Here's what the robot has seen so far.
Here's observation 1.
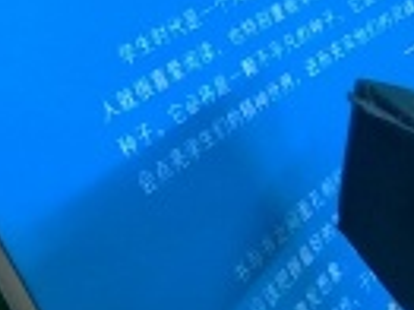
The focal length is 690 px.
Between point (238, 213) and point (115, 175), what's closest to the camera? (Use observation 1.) Point (115, 175)
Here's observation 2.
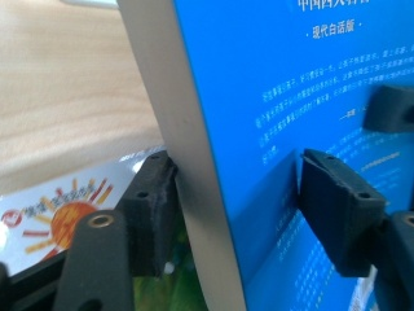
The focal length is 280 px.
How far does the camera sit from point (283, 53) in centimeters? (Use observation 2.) 8.1 centimeters
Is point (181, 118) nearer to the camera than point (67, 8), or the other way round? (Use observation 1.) Point (67, 8)
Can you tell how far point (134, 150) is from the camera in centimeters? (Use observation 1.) 9.1 centimeters
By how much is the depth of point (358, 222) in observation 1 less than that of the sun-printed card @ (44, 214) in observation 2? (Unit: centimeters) 2.3 centimeters
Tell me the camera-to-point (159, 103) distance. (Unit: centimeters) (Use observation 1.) 10.4 centimeters
